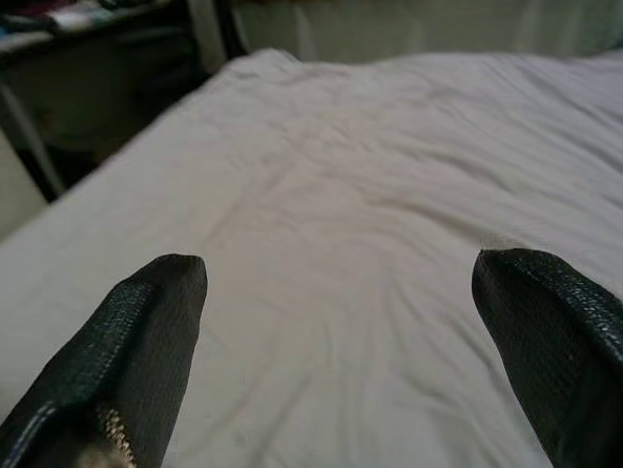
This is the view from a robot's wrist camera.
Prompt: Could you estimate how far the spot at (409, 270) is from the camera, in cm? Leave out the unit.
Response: 48.3

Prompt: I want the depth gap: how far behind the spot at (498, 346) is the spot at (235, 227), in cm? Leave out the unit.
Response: 50.0

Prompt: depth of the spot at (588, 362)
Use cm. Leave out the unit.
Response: 6.3

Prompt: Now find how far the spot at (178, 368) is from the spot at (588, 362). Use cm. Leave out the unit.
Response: 7.1

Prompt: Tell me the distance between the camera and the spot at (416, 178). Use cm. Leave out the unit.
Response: 63.9

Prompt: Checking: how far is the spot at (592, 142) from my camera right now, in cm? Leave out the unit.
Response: 65.6

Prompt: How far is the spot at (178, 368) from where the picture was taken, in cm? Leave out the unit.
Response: 8.3

